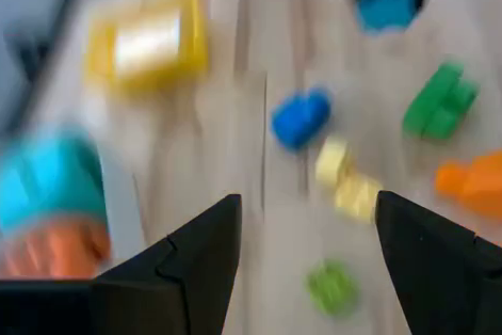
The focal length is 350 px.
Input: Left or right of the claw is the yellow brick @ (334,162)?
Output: Right.
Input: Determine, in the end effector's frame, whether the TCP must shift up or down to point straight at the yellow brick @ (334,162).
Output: It's down in the gripper's frame.
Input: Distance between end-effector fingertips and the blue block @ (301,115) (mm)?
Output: It's 212 millimeters.
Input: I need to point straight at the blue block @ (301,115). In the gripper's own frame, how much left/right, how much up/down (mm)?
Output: Move the gripper 9 millimeters right and 26 millimeters down.
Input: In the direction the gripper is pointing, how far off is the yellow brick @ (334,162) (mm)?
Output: Still 168 millimeters.
